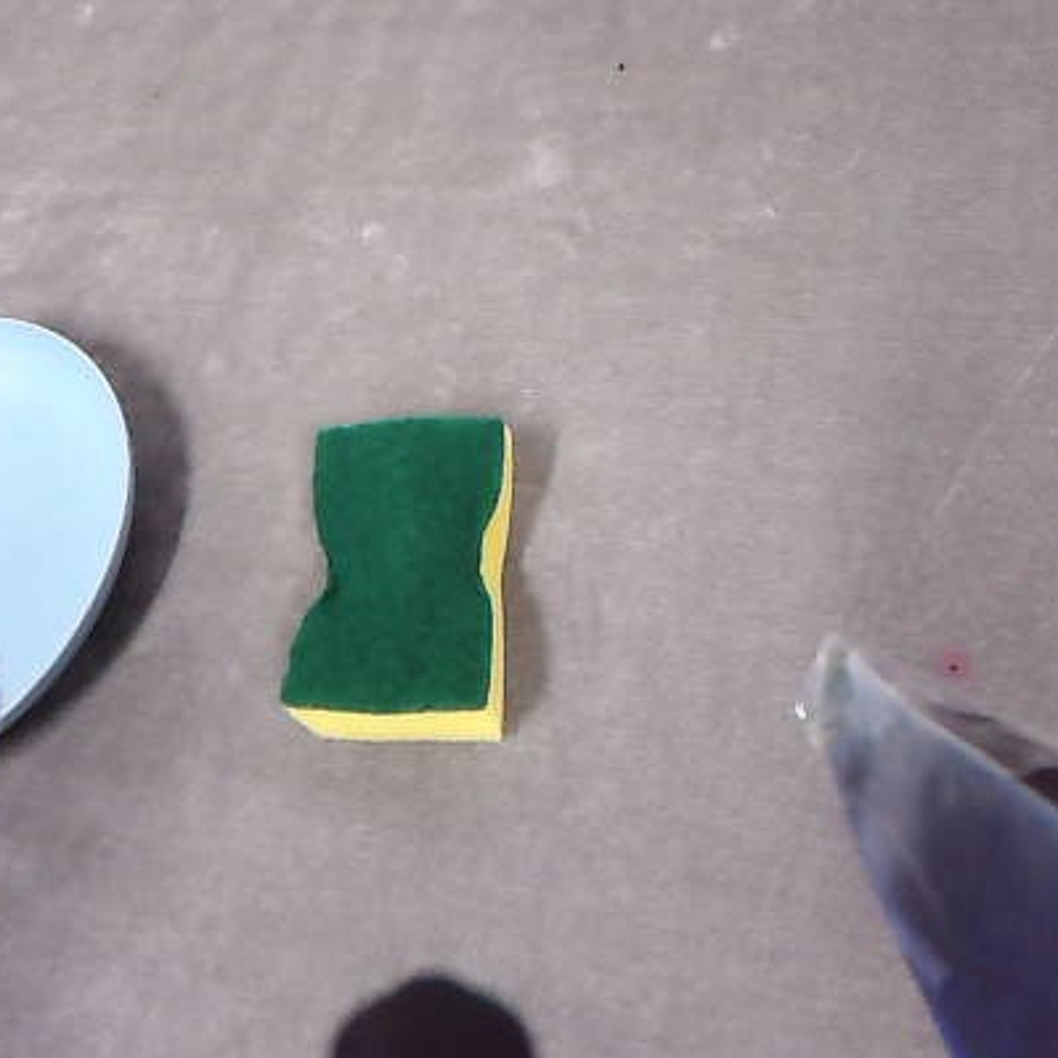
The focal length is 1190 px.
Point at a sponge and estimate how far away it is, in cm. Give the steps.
Pixel: (396, 658)
Opposite edges: (391, 737), (402, 419)
Size in the image = sqrt((402 - 391)^2 + (737 - 419)^2) = 318 px
True size ≈ 10.3 cm
Distance = focal length * true size / size in the image = 1190 * 10.3 / 318 = 38.5 cm
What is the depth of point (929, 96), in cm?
44.0
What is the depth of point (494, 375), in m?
0.441
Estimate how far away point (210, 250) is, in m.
0.519
